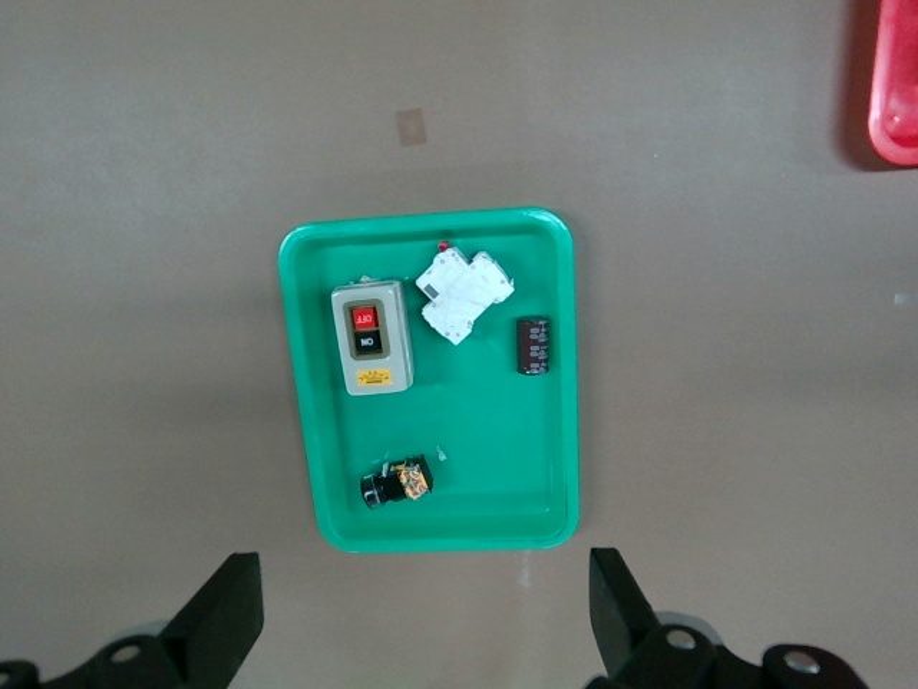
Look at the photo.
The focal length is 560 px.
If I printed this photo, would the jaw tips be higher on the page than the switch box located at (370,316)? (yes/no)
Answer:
no
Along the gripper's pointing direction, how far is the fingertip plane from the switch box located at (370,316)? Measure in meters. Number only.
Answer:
0.323
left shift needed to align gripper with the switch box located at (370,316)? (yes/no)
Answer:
yes
